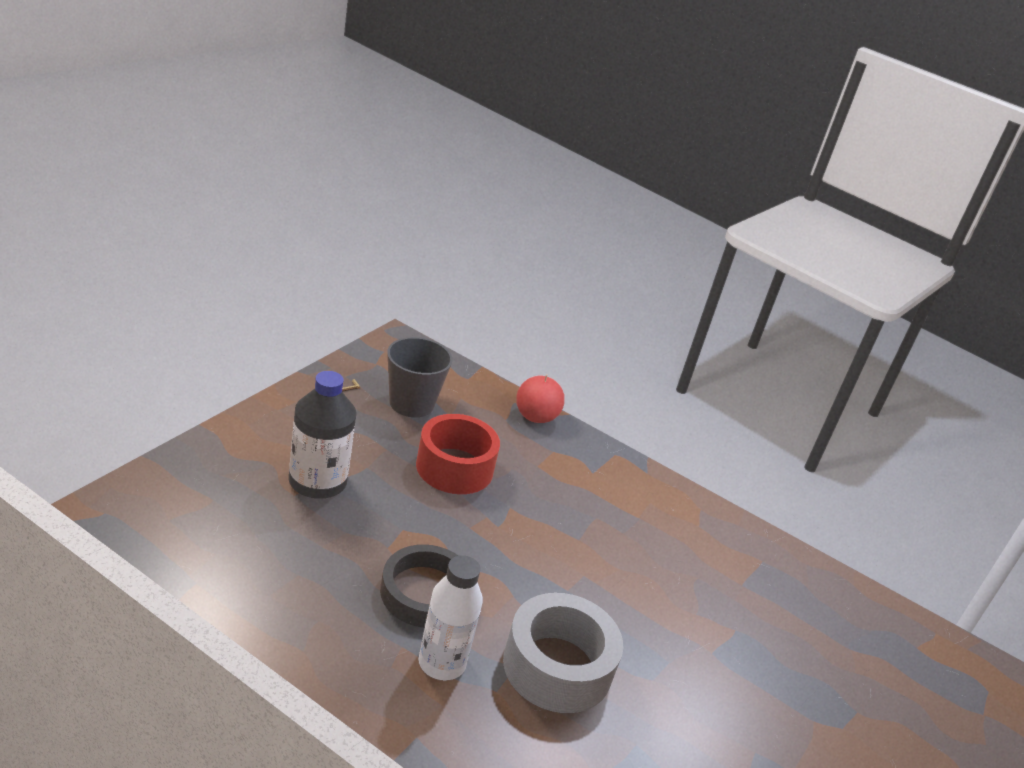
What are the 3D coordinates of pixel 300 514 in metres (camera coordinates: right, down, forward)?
(-0.237, 0.146, 1.168)

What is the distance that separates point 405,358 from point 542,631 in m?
0.446

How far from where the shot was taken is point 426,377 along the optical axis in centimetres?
130.6

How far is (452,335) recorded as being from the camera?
8.822 feet

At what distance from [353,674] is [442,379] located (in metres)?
0.438

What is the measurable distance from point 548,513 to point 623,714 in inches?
11.38

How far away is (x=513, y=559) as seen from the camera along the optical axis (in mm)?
1175

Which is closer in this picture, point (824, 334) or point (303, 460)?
point (303, 460)

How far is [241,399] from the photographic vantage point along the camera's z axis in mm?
2305

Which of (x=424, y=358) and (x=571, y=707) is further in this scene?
(x=424, y=358)

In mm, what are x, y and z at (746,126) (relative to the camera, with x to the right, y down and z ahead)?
(767, -843, 3409)

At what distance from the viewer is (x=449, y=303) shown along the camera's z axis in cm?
281.7

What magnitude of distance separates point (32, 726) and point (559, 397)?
0.720 metres

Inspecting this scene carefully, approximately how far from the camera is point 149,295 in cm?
256.9

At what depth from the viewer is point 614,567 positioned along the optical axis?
1.196m

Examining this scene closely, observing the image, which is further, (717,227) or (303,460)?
(717,227)

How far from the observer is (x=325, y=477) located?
1.178 m
